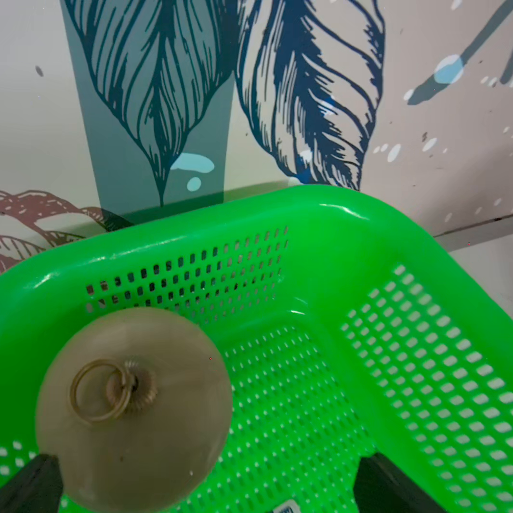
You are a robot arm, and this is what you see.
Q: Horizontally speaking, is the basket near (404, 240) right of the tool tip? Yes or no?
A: yes
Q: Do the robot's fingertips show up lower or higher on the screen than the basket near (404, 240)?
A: Lower.
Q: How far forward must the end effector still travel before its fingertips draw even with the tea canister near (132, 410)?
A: 1.1 inches forward.
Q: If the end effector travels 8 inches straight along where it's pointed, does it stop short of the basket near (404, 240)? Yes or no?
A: no
